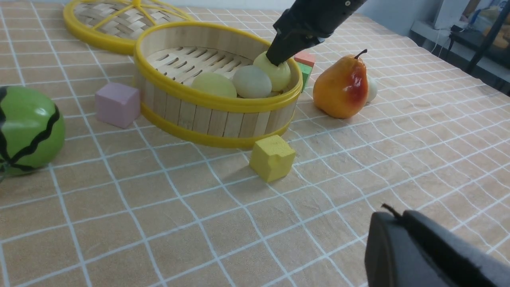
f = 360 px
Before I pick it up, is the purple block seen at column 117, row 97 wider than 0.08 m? no
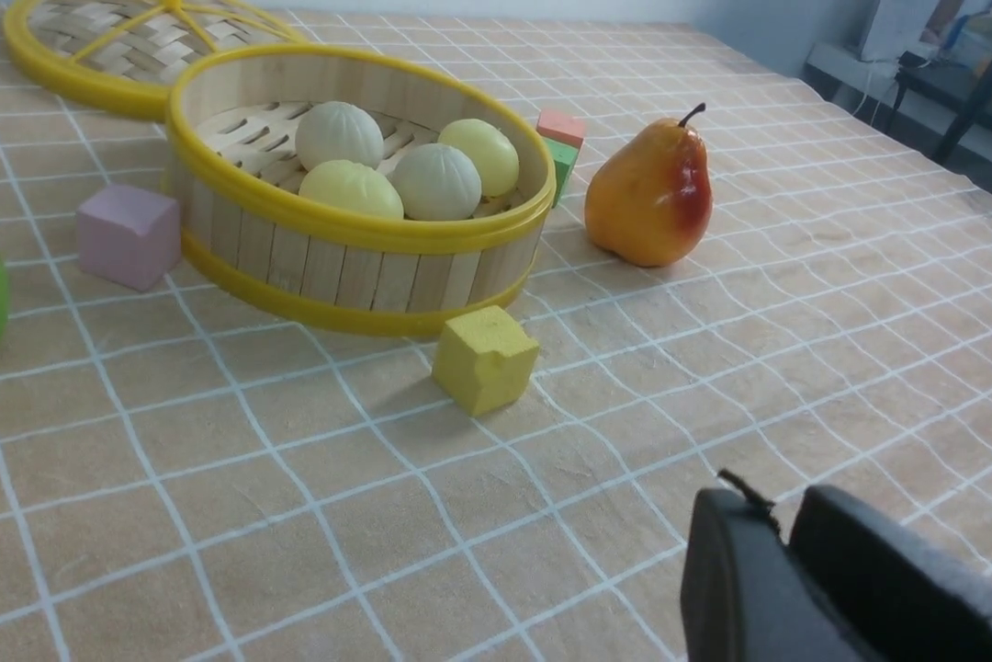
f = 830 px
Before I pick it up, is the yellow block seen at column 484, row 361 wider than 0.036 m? yes
